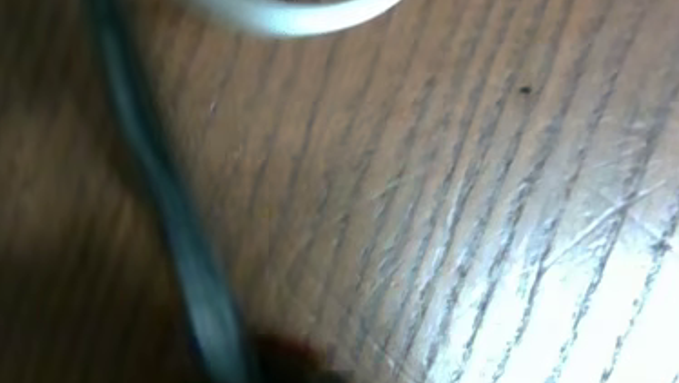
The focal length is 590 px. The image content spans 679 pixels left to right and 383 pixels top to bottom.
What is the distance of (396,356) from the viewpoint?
99 mm

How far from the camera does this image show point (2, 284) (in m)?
0.091

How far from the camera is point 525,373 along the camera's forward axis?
3.99 inches

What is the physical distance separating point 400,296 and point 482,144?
28 millimetres

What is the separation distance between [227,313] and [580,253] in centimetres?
5.9

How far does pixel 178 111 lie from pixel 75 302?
0.036 meters

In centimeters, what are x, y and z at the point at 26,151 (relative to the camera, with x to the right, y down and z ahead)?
(-5.1, -0.7, 9.1)

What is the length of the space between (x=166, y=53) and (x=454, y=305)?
0.205ft

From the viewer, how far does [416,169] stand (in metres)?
0.098

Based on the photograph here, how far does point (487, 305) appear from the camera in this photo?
0.100 metres

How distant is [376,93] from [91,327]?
60 millimetres

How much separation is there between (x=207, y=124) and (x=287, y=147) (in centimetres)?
1.3

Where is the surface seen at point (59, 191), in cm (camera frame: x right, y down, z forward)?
(-4.6, 0.0, 9.2)

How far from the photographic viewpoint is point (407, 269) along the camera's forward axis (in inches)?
3.88

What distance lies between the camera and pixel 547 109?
3.94 inches

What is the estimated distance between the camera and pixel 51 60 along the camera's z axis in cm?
9.1

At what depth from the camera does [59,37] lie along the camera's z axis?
0.091 m

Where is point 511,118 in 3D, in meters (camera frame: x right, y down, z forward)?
(0.028, -0.012, 0.099)
